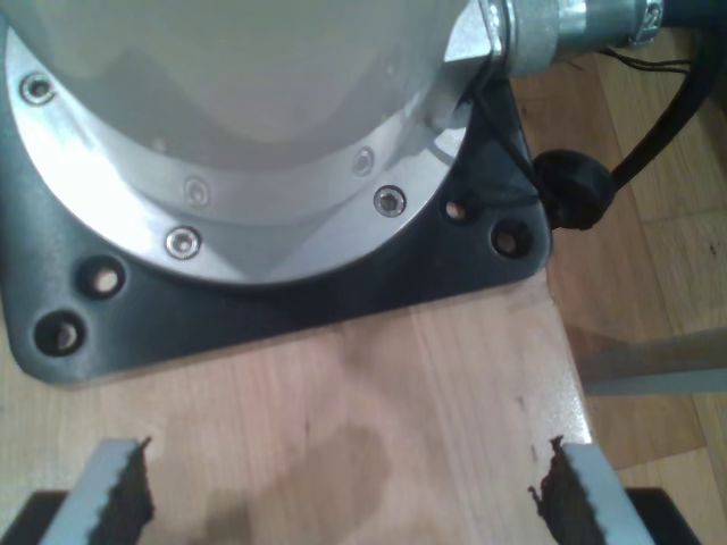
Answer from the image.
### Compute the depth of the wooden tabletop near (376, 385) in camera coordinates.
Approximately 18.8 centimetres.

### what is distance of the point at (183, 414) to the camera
That's 18.0 centimetres.

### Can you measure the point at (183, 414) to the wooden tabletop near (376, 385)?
It's about 5.1 centimetres.

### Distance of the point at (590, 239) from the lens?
Estimated at 108.4 centimetres.

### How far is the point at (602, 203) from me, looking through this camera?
Roughly 19.7 centimetres from the viewpoint.

